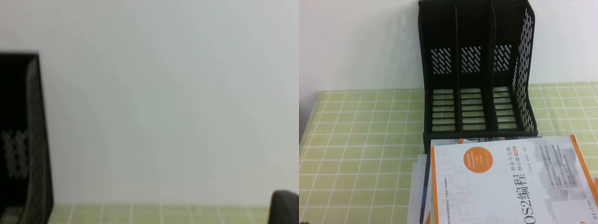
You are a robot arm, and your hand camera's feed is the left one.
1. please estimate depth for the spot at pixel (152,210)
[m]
About 0.626 m.
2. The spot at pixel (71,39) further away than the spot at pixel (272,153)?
Nope.
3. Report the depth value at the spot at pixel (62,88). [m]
About 0.562 m.
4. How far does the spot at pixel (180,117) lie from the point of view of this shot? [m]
About 0.590 m.
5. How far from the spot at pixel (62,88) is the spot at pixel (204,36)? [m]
About 0.217 m.
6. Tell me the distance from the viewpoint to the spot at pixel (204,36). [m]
About 0.552 m.
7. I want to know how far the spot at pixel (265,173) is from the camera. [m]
About 0.634 m.
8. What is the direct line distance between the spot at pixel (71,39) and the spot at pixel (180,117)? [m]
About 0.195 m.
